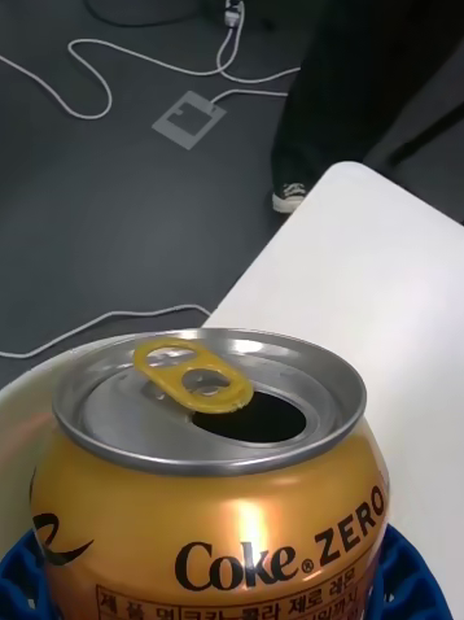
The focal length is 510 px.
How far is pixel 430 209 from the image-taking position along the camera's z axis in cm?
66.5

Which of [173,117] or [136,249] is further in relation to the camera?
[173,117]

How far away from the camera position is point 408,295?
59.1 cm

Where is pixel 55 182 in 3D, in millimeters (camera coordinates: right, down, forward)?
(-530, -380, 1539)

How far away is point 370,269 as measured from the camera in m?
0.599

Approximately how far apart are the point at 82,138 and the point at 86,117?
0.091 metres

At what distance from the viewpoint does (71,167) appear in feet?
5.176

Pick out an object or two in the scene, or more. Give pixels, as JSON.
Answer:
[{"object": "Coke Zero can", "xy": [219, 519]}]

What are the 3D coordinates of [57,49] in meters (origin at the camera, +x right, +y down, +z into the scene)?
(-0.607, -0.901, 1.820)

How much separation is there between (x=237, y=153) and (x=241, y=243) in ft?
1.181

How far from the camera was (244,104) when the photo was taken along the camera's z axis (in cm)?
184.1

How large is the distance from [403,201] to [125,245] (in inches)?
37.94

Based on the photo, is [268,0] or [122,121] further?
[268,0]

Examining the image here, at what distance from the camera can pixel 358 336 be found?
55.1 centimetres

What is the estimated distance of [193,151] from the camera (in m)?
1.695

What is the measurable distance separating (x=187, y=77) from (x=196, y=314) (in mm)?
960

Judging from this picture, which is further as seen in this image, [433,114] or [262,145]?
[433,114]

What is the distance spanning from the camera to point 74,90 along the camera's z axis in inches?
68.38
